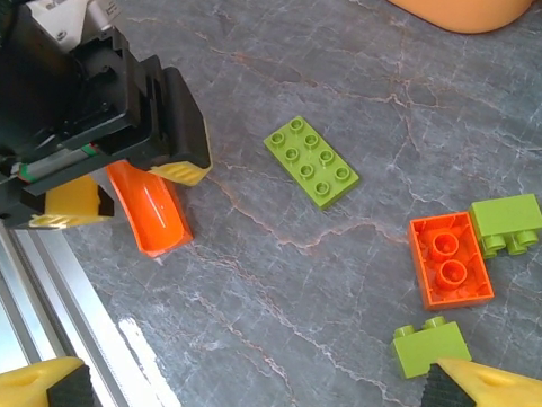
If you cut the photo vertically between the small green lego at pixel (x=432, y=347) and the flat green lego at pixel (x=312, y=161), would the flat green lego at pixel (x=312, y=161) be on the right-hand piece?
no
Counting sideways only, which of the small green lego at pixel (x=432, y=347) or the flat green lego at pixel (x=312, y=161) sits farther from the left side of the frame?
the small green lego
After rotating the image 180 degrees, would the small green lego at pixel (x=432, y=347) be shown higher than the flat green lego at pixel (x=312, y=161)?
yes
